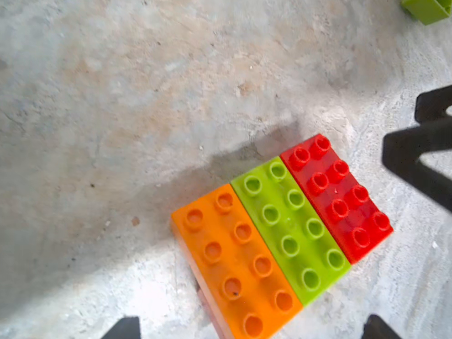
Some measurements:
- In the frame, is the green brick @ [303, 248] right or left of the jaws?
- right
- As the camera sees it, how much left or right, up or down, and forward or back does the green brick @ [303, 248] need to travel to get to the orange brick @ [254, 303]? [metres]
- left by 0.023 metres, then down by 0.018 metres, then back by 0.013 metres
